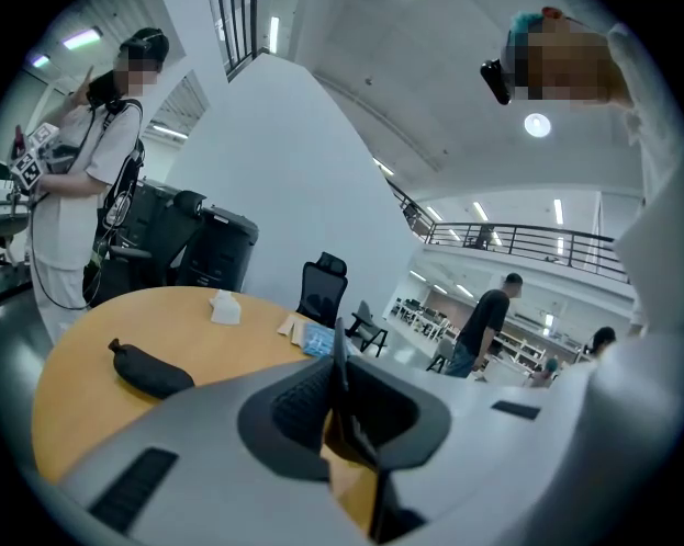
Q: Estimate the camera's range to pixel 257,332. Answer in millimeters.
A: 520
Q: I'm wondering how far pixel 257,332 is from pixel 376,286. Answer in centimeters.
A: 238.6
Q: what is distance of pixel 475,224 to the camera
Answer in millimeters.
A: 3701
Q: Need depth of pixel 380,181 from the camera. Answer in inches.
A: 93.0
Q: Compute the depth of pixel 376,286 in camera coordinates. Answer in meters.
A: 2.744
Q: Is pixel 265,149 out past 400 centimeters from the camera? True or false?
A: false
